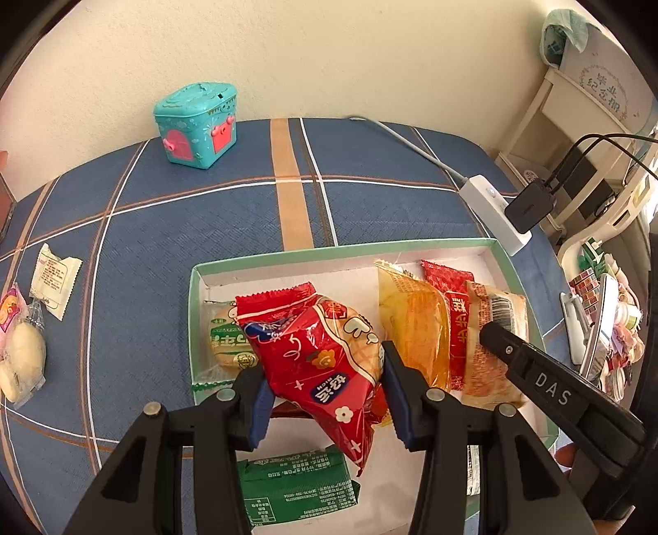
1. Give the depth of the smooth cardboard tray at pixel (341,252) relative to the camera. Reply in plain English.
193 millimetres from the camera.
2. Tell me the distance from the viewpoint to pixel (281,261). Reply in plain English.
I'd estimate 183 millimetres.
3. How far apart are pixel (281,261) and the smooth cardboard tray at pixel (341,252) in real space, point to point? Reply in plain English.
Roughly 47 millimetres in a straight line.
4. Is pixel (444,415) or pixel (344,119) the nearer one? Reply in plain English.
Should be pixel (444,415).
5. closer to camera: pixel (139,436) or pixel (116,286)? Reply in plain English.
Pixel (139,436) sits closer.
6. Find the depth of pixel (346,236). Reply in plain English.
Looks like 228 millimetres.
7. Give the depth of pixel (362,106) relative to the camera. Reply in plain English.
Its depth is about 328 millimetres.
